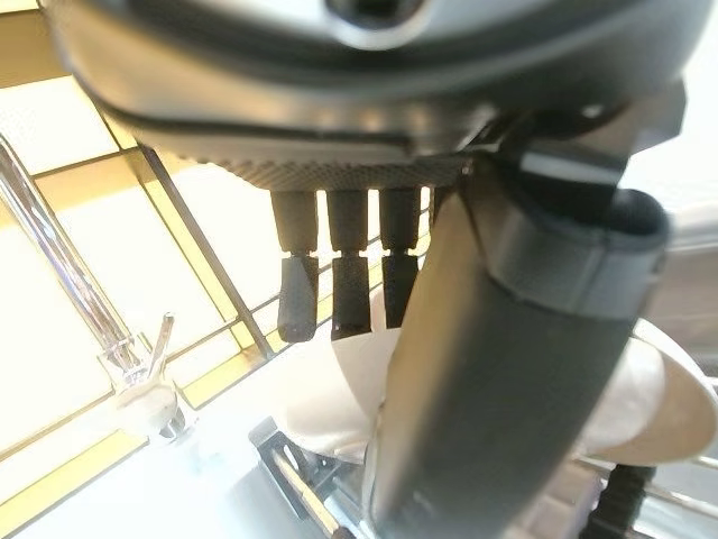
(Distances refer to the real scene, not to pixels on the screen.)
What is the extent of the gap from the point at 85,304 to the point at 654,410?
1.471 feet

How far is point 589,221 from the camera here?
0.05 meters

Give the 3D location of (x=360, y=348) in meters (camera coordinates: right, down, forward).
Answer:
(-0.004, 0.020, 0.102)

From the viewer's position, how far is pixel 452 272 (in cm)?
6.2

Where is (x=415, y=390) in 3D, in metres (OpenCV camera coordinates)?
(0.009, 0.023, 0.075)

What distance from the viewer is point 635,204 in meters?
0.06

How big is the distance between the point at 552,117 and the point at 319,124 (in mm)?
34

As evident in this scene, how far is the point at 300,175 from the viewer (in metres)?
0.09

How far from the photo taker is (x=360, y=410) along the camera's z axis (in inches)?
4.24

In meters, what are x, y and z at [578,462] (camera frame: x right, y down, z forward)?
(0.120, 0.105, 0.201)

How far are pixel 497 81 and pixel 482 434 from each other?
0.212 ft

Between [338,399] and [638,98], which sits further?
[338,399]

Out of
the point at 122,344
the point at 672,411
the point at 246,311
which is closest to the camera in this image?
the point at 672,411

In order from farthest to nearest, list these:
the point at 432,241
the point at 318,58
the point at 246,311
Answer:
the point at 246,311, the point at 432,241, the point at 318,58

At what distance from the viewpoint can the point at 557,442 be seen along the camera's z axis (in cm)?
7.1

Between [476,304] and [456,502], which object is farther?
[456,502]

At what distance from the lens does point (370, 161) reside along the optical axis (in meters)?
0.06

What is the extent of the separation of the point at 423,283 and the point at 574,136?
3.5cm

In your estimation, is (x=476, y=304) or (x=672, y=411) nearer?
(x=476, y=304)

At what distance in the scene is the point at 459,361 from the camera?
65 mm

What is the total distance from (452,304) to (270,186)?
60mm

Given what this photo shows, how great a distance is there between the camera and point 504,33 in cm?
4.0
